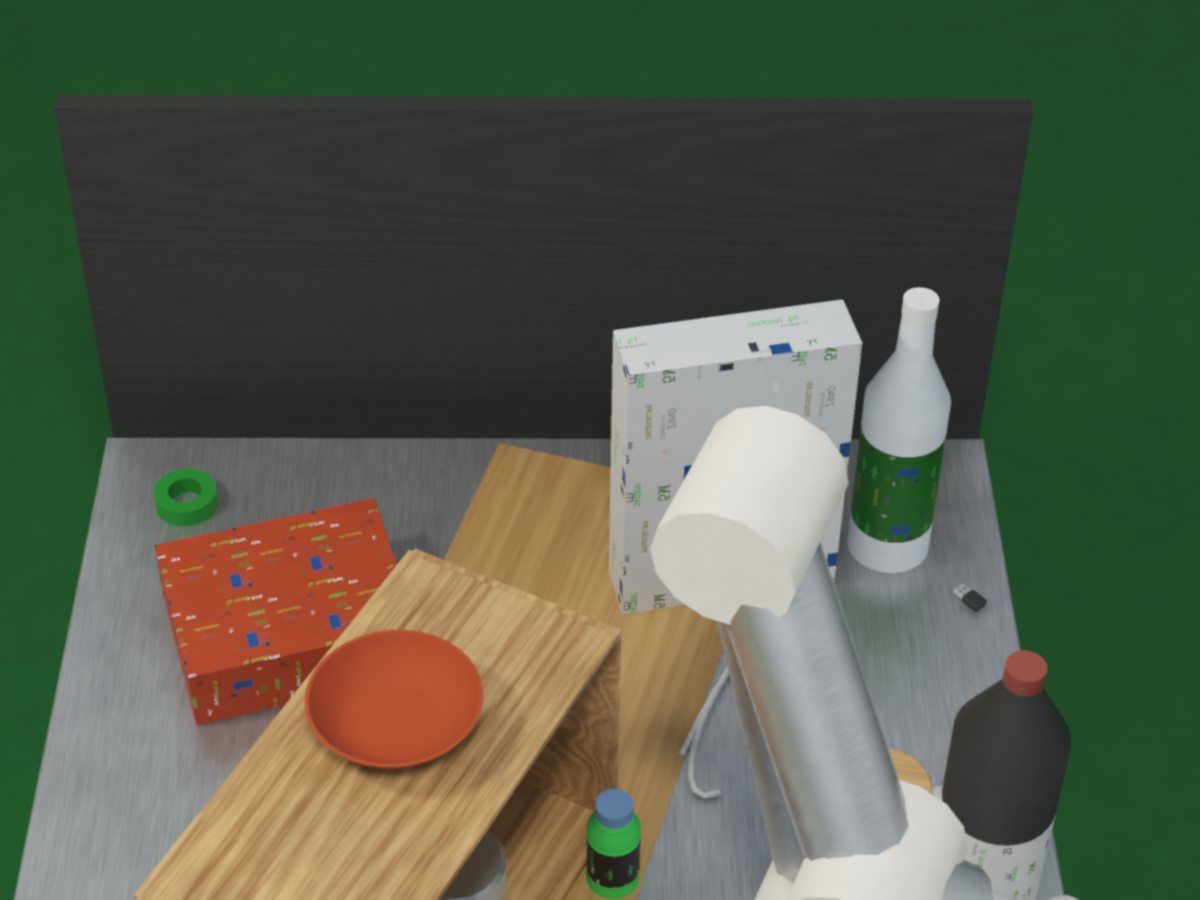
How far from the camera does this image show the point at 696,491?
149.5 centimetres

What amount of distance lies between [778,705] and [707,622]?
0.65 meters

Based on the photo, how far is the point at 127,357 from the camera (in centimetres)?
235.0

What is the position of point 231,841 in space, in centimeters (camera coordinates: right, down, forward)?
(-26.2, 27.8, 169.8)

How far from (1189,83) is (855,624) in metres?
2.14

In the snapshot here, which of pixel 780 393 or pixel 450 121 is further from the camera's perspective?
pixel 450 121

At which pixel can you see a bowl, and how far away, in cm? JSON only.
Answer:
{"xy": [394, 698], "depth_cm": 178.9}

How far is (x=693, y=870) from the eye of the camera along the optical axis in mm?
1975

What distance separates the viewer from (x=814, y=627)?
151.3 centimetres

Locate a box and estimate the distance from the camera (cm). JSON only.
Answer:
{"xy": [268, 602], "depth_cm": 209.4}

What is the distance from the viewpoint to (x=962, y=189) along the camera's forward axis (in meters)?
2.21

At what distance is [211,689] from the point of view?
2.05 meters

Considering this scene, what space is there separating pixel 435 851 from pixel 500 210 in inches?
28.97

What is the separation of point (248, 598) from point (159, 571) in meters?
0.11

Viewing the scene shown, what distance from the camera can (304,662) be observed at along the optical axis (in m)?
2.06

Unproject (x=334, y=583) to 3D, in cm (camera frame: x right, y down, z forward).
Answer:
(-23.5, 11.8, 211.2)

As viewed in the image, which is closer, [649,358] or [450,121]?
[649,358]

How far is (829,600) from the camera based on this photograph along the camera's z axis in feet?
5.00

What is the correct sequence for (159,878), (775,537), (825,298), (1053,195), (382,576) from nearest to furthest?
(775,537)
(159,878)
(382,576)
(825,298)
(1053,195)
